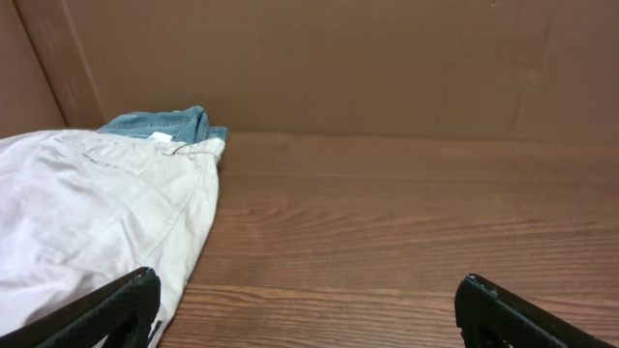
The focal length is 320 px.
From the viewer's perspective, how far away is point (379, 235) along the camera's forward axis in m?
0.37

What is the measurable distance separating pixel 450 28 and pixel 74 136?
590mm

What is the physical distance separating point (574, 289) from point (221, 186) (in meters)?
0.42

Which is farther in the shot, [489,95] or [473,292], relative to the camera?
[489,95]

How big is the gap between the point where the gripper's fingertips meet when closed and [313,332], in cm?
19.3

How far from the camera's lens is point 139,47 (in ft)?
1.84

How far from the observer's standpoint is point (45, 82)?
0.62 meters

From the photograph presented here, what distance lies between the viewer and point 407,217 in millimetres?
396

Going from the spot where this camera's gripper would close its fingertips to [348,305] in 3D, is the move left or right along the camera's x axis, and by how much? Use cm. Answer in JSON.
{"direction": "right", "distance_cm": 3.6}

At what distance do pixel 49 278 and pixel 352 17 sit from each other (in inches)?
20.21

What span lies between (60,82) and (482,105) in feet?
2.65

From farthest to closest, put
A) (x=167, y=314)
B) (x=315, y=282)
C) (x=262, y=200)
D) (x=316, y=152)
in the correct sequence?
1. (x=316, y=152)
2. (x=262, y=200)
3. (x=315, y=282)
4. (x=167, y=314)

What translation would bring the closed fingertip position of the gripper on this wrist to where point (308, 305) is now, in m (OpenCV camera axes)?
(-0.001, 0.085, 0.187)

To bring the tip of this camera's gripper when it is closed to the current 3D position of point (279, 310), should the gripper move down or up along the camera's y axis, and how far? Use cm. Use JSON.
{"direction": "down", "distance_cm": 8.7}

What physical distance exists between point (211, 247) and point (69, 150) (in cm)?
23.6

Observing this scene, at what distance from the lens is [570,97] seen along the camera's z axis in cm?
56.2

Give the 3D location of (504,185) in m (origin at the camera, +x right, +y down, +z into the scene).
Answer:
(0.290, 0.015, 0.466)

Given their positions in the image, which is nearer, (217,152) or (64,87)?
(217,152)

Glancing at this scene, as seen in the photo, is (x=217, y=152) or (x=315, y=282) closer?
(x=315, y=282)

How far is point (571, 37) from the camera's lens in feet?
1.69

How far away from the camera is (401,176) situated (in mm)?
483

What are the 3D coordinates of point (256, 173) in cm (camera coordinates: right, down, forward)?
(-8.2, -0.2, 48.4)

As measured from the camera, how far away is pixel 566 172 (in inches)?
19.70

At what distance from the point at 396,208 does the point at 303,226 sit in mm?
128

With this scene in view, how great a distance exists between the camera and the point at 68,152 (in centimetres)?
39.5

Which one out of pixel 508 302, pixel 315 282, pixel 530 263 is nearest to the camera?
pixel 508 302

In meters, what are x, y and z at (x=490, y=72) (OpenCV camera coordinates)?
(0.317, -0.180, 0.547)
